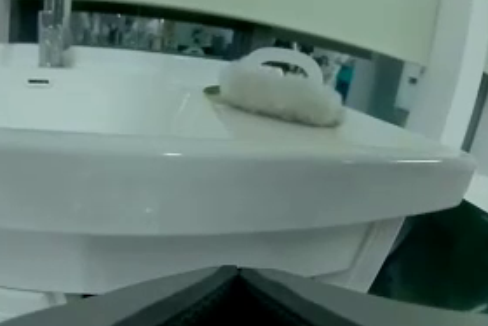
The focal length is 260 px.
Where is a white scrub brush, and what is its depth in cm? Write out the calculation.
Location: (279, 89)
Endpoints: (225, 68), (341, 98)
Size in the image = √((341 − 225)² + (98 − 68)²) = 120 px
True size ≈ 16.7 cm
Distance = focal length × true size / size in the image = 260 × 16.7 / 120 = 36.2 cm
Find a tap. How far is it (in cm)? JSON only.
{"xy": [51, 30], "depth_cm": 40.1}
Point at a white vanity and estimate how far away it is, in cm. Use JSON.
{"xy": [75, 192], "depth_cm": 11.4}
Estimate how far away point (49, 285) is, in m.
0.164
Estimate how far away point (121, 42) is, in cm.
120.8
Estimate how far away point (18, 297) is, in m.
0.162
